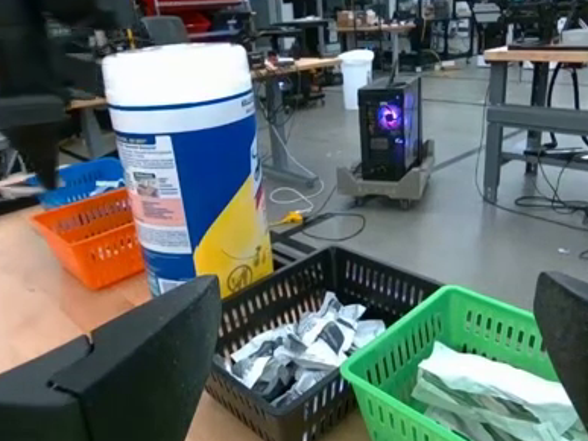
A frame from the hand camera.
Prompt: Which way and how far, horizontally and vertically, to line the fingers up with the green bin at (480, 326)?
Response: Right 0.087 m; down 0.127 m

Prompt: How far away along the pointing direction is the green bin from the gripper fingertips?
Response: Approx. 0.173 m

